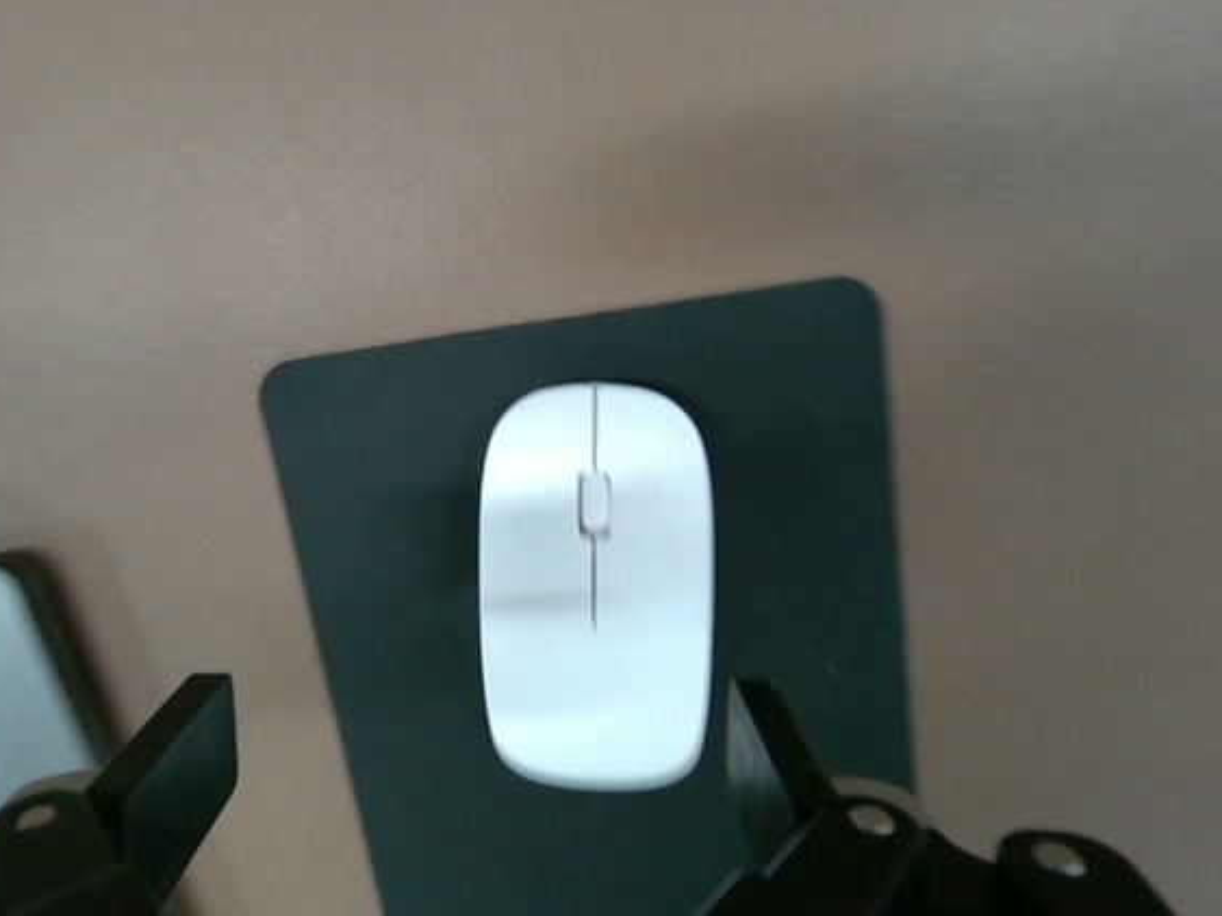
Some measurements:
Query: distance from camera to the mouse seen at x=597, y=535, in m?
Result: The mouse seen at x=597, y=535 sits about 0.197 m away.
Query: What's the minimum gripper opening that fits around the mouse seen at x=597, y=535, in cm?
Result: I'd put it at 5.6 cm.
